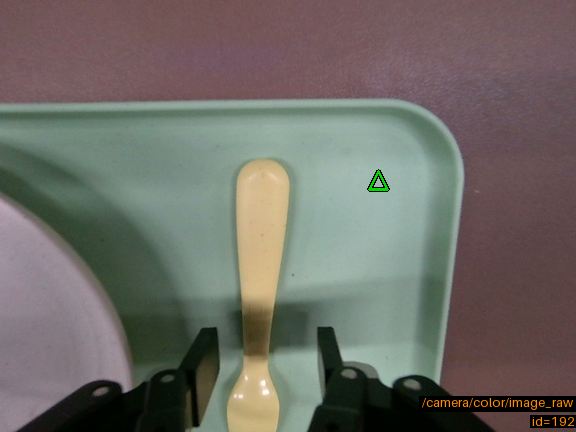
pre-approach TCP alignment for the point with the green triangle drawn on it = 4.9 centimeters right, 7.7 centimeters up
